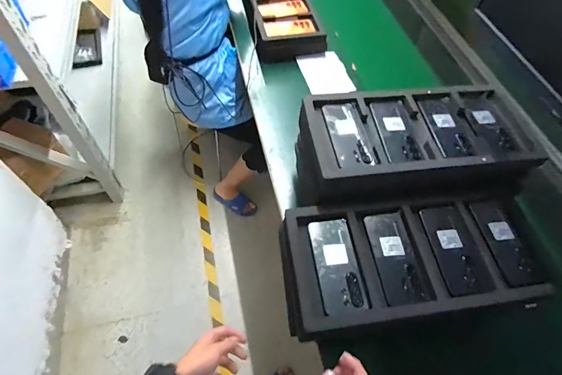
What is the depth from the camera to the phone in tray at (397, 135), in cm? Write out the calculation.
Opposite edges: (385, 100), (408, 162)
Real span across the line of sight ≈ 14.2 cm
Span in pixels = √((408 - 385)² + (162 - 100)²) = 66 px
Focal length ≈ 340 px
Distance from the camera = focal length × real span / span in pixels = 340 × 14.2 / 66 = 73.2 cm
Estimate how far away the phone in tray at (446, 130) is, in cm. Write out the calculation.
Opposite edges: (434, 95), (464, 157)
Real span across the line of sight ≈ 15.0 cm
Span in pixels = √((464 - 434)² + (157 - 95)²) = 69 px
Distance from the camera = focal length × real span / span in pixels = 340 × 15.0 / 69 = 73.9 cm
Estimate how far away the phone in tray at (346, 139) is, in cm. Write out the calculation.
Opposite edges: (340, 104), (359, 165)
Real span across the line of sight ≈ 13.5 cm
Span in pixels = √((359 - 340)² + (165 - 104)²) = 64 px
Distance from the camera = focal length × real span / span in pixels = 340 × 13.5 / 64 = 71.7 cm
